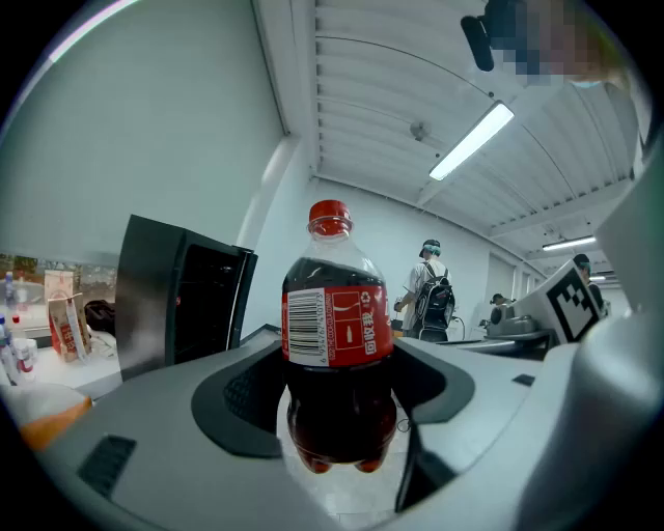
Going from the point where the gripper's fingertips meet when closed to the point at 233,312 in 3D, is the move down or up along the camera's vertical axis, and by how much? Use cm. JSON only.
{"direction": "down", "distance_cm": 17.3}

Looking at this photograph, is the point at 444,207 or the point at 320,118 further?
the point at 444,207

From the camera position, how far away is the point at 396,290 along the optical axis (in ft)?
8.113

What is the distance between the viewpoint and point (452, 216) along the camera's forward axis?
8.208 feet

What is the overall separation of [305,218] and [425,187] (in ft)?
6.792

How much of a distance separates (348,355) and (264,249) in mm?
1760

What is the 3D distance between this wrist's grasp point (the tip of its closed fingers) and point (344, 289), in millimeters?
48

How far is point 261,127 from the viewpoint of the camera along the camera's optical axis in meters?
1.106

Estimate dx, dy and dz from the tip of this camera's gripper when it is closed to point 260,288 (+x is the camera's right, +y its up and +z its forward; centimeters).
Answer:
(-90.6, -24.7, 170.5)

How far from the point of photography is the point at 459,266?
8.238ft

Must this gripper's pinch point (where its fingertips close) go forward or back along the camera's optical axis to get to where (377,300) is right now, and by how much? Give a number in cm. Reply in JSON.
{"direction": "back", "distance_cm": 2.2}

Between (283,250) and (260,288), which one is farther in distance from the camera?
(283,250)

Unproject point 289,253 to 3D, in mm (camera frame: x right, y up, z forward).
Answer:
(-704, 176, 2456)

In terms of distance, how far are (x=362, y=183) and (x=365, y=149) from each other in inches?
25.72

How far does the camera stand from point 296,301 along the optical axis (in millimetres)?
90

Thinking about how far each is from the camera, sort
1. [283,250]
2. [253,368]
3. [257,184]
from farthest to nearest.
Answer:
[283,250] → [257,184] → [253,368]

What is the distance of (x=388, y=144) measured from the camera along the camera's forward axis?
168.7 cm

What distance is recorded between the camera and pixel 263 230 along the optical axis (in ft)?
4.885

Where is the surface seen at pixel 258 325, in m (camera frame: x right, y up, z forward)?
(-1.064, -0.863, 2.019)

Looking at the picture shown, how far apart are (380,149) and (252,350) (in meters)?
2.470

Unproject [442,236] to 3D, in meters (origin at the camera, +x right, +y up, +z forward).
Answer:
(2.017, 0.513, 2.553)

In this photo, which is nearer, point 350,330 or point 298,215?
point 350,330

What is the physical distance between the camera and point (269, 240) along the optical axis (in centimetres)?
171.0

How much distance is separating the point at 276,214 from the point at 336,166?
1.495 metres

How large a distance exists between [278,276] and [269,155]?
1679mm

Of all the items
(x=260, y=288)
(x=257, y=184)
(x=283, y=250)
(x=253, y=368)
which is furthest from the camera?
(x=283, y=250)

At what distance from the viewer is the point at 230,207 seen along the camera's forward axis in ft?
3.815
